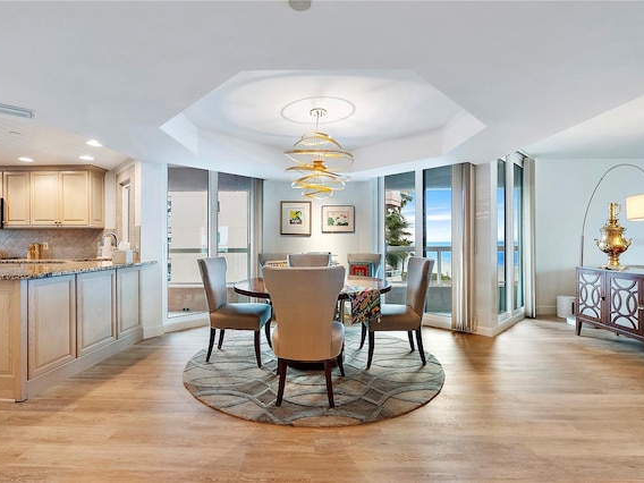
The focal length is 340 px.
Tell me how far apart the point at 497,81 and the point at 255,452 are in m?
2.63

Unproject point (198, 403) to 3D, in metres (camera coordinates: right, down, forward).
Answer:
(-0.91, 1.19, 2.51)

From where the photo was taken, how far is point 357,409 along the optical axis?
242 centimetres

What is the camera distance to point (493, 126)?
9.98ft

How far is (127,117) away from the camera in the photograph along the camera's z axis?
2.71 m

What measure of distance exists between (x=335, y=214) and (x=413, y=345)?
278cm

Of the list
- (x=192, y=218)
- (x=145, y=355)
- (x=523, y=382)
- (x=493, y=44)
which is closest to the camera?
(x=493, y=44)

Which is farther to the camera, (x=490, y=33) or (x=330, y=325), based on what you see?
(x=330, y=325)

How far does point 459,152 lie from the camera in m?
3.98

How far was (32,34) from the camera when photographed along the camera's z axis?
162 centimetres

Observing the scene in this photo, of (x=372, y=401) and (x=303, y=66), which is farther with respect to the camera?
(x=372, y=401)

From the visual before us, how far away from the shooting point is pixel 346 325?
16.1 ft

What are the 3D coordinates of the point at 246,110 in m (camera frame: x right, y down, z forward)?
(-0.75, -1.30, 3.39)

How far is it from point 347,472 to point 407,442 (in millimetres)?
461

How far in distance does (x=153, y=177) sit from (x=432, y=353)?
155 inches

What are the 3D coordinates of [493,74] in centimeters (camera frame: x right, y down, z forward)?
(102, -99, 208)

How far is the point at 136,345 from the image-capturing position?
3.92 metres

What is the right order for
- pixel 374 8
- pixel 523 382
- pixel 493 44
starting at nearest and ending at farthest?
pixel 374 8
pixel 493 44
pixel 523 382

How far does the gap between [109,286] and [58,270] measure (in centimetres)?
69

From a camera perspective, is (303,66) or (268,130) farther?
(268,130)

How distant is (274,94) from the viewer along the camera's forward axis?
300 cm

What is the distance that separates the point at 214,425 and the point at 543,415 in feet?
7.25

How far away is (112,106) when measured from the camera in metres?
2.47
